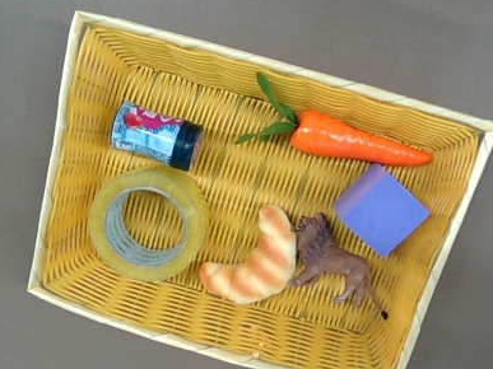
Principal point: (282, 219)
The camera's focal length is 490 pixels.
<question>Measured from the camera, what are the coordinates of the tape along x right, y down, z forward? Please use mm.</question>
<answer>[-142, 43, 489]</answer>
